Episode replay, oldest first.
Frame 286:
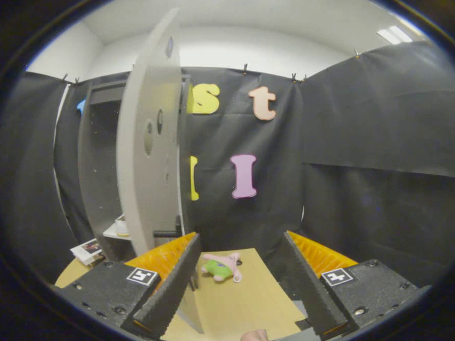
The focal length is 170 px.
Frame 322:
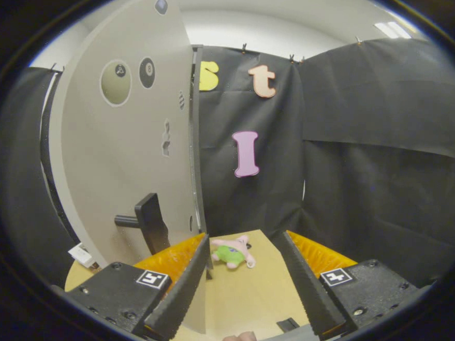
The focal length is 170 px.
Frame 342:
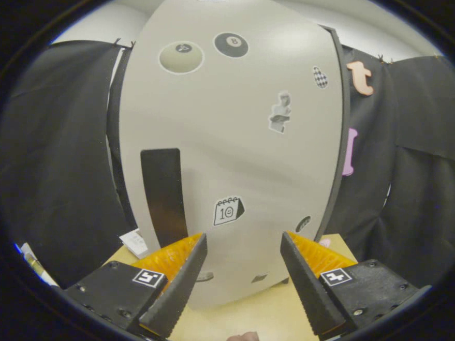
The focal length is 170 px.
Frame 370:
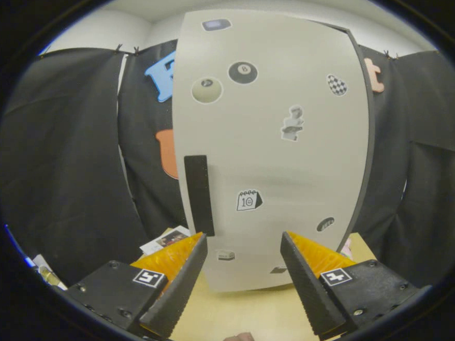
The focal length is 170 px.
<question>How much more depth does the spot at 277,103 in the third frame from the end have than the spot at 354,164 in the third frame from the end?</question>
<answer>Around 26.8 centimetres.</answer>
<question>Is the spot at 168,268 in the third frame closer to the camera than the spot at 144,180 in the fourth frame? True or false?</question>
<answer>True.</answer>
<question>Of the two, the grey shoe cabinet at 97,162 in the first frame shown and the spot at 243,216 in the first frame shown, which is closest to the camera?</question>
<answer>The grey shoe cabinet at 97,162 in the first frame shown.</answer>
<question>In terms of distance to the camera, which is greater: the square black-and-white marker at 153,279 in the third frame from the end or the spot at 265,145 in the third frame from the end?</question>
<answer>The spot at 265,145 in the third frame from the end.</answer>
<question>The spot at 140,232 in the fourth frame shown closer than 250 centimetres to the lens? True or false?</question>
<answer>True.</answer>
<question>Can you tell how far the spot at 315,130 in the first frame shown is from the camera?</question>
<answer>Around 98.6 centimetres.</answer>
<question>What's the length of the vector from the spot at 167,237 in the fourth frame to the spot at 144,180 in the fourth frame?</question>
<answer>Around 48.1 centimetres.</answer>
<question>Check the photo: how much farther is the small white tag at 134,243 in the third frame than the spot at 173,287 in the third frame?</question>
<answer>Around 48.9 centimetres.</answer>
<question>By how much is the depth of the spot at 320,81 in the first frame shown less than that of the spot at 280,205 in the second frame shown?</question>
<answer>33.2 centimetres.</answer>
